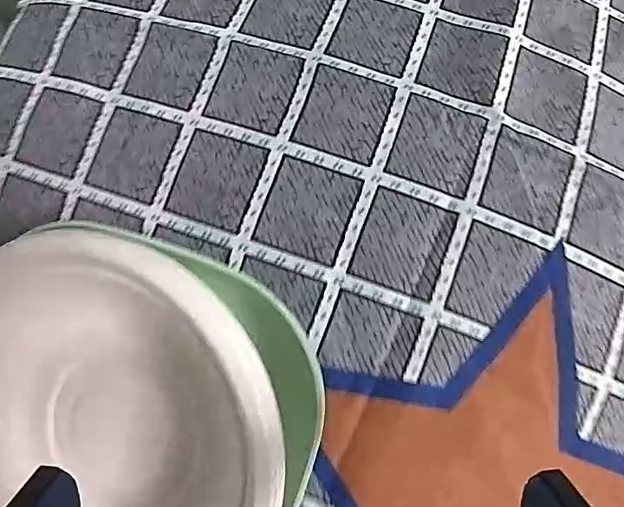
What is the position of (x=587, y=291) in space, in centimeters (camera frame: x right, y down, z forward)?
(11.6, 1.3, 20.3)

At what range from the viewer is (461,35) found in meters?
0.224

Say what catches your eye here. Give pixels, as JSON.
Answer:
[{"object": "white bowl", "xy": [94, 438]}, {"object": "green plate", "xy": [297, 412]}]

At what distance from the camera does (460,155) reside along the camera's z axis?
0.711 ft

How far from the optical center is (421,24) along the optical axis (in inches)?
8.94

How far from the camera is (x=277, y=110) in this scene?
23.0cm

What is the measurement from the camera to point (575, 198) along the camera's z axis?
0.208m

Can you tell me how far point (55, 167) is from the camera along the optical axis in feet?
0.790

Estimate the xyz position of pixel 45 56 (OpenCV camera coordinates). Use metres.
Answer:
(-0.142, -0.111, 0.251)

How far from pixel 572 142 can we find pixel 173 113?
17.9cm

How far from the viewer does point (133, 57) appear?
0.243 meters

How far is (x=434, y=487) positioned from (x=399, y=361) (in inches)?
2.17

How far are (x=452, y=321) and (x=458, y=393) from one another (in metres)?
0.030

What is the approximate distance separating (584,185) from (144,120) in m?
0.200

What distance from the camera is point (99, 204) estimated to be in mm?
234
